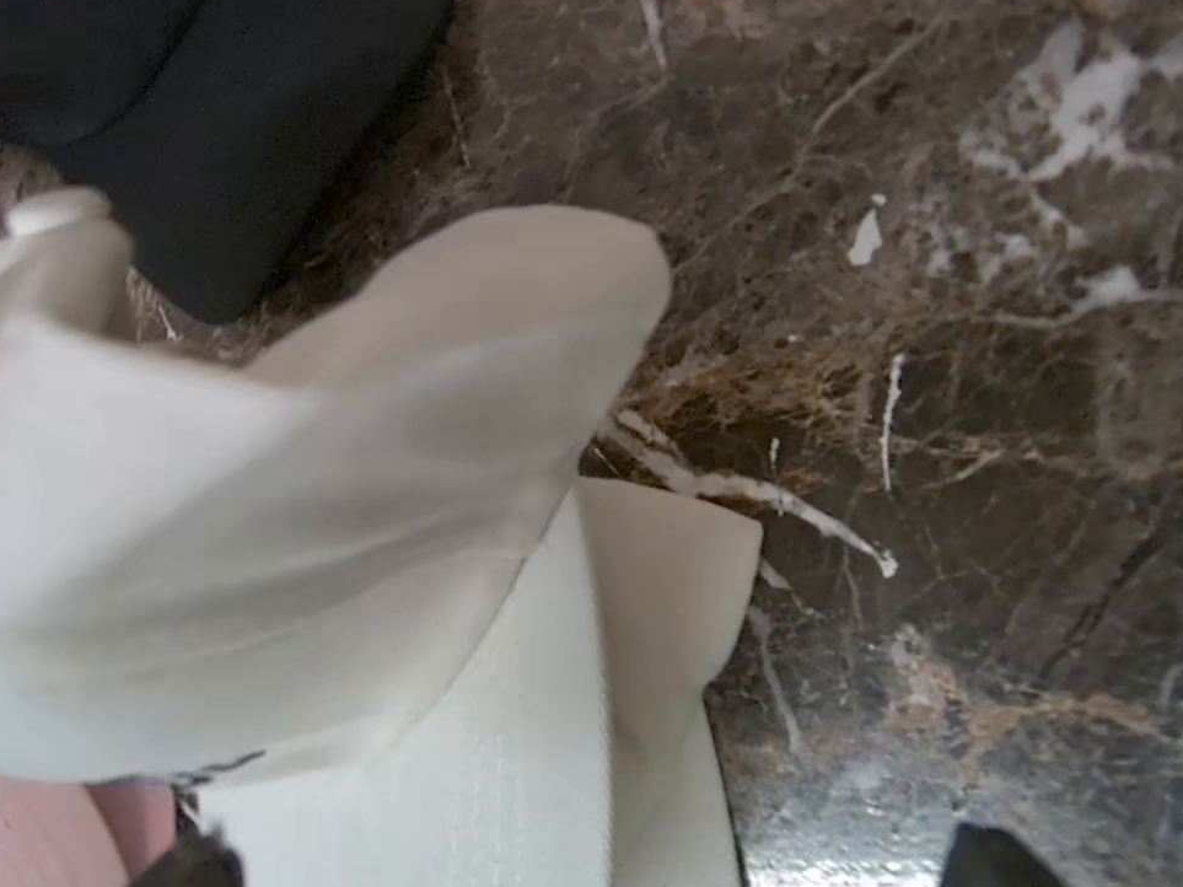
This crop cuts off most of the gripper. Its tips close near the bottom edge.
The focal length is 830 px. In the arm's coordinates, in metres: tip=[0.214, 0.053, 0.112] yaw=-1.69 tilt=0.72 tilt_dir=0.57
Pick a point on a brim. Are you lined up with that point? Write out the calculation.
Brim: at (322, 12)
Spot straight below the gripper: (822, 677)
Gap right in the picture ≈ -0.139 m
Gap up in the picture ≈ 0.169 m
Picture right, in the arm's axes = (cos(yaw), sin(yaw)) = (cos(-1.69), sin(-1.69)) = (-0.119, -0.993)
Picture up, in the arm's axes = (-sin(yaw), cos(yaw)) = (0.993, -0.119)
Move = gap right × picture right + gap up × picture up = -0.139 × (-0.119, -0.993) + 0.169 × (0.993, -0.119) = (0.184, 0.118) m
Goal = tip + move = (0.214, 0.053) + (0.184, 0.118) = (0.398, 0.171) m
Distance to move = √(0.184² + 0.118²) = 0.219 m
Lined up (within 0.02 m)? 0.219 ≥ 0.02, so no
